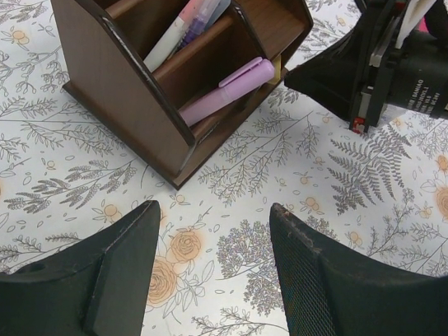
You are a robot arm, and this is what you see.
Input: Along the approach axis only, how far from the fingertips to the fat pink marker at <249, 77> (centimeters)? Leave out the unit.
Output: 13.8
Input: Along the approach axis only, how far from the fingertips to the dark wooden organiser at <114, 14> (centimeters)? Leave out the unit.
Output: 12.1
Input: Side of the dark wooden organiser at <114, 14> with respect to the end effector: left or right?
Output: left
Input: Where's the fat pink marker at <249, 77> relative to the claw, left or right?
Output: right
